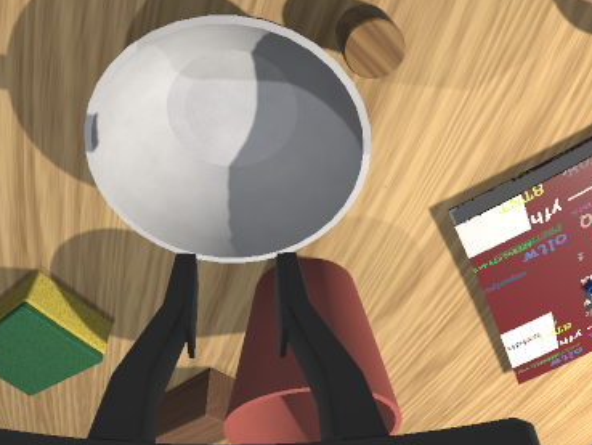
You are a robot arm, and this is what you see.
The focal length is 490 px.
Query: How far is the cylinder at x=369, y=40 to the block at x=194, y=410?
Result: 0.272 m
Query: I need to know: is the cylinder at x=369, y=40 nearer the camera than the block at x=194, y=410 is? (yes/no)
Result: yes
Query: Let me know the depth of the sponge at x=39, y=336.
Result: 0.271 m
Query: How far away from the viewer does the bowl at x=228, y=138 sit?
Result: 0.223 m
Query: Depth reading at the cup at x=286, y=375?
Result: 0.208 m
